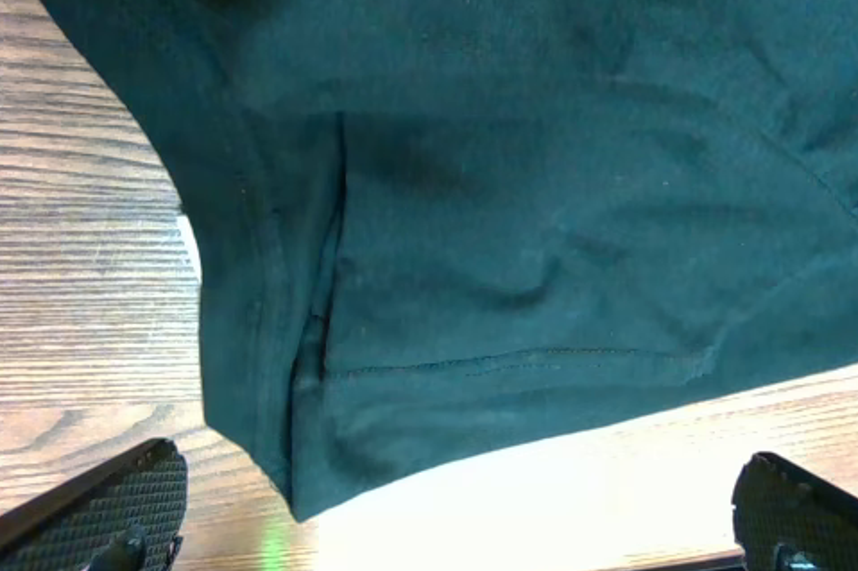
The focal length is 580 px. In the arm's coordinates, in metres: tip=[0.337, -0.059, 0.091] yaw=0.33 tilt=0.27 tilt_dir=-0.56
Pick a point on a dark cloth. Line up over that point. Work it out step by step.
Dark cloth: pixel (602, 183)
Going straight down, the gripper lands at: (407, 193)
Offset right in the image ≈ 0.058 m
Offset up in the image ≈ -0.002 m
Image right, in the arm's axes = (cos(yaw), sin(yaw)) = (cos(0.33), sin(0.33)) = (0.946, 0.324)
Image up, in the arm's axes = (-sin(yaw), cos(yaw)) = (-0.324, 0.946)
Move = offset right · image right + offset up · image up = 0.058 · (0.946, 0.324) + (-0.002) · (-0.324, 0.946) = (0.056, 0.017) m
Goal = tip + move = (0.337, -0.059) + (0.056, 0.017) = (0.393, -0.042) m
Distance to move = √(0.056² + 0.017²) = 0.059 m
Lined up before the move (within 0.02 m)? 0.059 ≥ 0.02, so no
